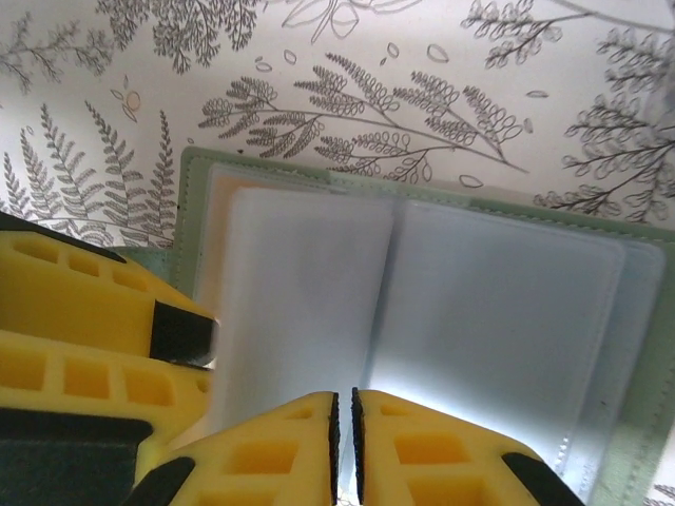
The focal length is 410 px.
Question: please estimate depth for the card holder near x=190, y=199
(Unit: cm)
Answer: 15.6 centimeters or so.

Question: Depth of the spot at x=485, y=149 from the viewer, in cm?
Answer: About 11.2 centimeters from the camera.

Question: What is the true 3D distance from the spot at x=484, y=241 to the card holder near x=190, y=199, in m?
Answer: About 0.107 meters apart.

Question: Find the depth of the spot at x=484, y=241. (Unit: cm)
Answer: Looks like 11.5 centimeters.

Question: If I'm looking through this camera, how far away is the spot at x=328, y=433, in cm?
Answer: 7.4 centimeters.

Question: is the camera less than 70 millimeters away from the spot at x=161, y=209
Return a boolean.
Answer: false

